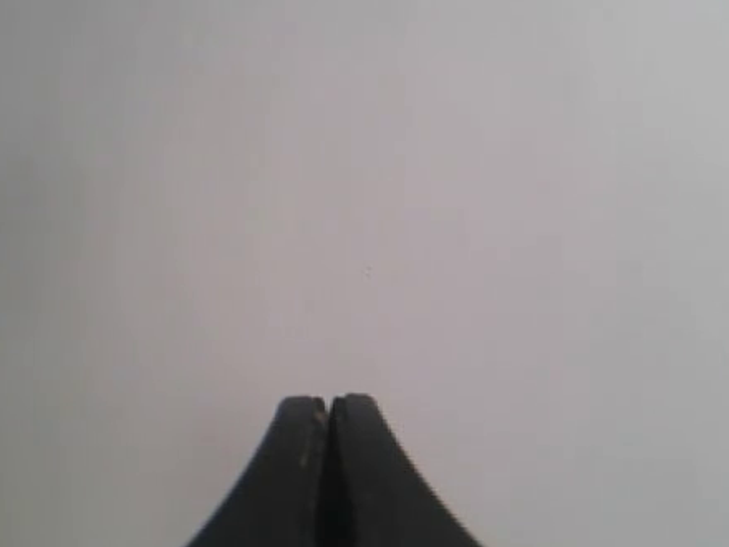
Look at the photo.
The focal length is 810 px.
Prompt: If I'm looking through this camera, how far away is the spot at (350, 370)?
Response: As far as I can tell, the spot at (350, 370) is 639 millimetres from the camera.

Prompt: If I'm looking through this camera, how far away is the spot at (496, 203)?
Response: As far as I can tell, the spot at (496, 203) is 615 millimetres from the camera.

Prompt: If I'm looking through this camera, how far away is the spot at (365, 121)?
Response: As far as I can tell, the spot at (365, 121) is 624 millimetres from the camera.

